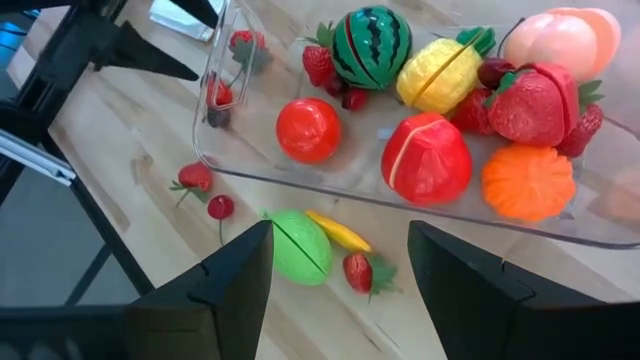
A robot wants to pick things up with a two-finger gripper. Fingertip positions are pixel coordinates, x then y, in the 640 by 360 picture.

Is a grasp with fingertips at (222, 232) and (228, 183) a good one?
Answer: Yes

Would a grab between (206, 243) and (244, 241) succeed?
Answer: No

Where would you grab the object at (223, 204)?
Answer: [[222, 230], [228, 185]]

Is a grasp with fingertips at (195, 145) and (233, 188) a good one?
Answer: No

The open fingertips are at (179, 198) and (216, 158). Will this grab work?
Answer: Yes

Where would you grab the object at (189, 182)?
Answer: [[195, 205], [207, 154]]

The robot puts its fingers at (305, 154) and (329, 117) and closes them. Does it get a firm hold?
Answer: No

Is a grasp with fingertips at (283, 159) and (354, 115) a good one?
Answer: Yes

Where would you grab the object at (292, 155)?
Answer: [[292, 171], [341, 99]]

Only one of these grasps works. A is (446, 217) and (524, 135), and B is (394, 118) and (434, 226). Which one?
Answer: B

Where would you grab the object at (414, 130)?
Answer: [[372, 189], [482, 143]]

